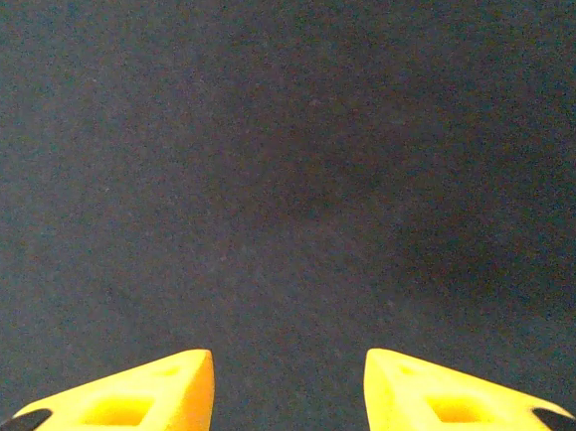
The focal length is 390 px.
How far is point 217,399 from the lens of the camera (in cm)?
14.8

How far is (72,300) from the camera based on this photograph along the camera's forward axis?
0.174 m

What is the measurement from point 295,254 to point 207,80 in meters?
0.066

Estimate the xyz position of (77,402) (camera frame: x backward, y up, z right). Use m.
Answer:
(-0.065, -0.032, -0.036)

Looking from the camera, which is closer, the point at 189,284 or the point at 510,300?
the point at 510,300

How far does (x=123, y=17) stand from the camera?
0.144 m

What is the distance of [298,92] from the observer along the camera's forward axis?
0.396 feet

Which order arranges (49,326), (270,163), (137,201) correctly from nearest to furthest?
(270,163) → (137,201) → (49,326)

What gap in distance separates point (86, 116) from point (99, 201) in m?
0.035

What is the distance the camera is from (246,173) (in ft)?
0.431

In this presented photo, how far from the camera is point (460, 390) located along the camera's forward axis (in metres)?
0.070

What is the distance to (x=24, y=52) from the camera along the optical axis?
16.7 centimetres

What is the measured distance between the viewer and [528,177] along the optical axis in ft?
0.325

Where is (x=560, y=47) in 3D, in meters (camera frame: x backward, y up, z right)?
(-0.093, 0.040, 0.065)

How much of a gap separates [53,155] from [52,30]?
51 mm

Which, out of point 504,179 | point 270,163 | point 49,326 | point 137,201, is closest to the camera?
point 504,179

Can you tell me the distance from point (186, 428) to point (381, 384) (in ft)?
0.127

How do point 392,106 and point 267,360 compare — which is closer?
point 392,106

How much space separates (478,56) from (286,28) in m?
0.056

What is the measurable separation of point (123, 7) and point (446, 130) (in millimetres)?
123

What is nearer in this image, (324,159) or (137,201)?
(324,159)

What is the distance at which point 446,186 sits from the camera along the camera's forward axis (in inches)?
4.22

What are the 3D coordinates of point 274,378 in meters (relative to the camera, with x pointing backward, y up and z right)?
(-0.137, -0.058, -0.005)
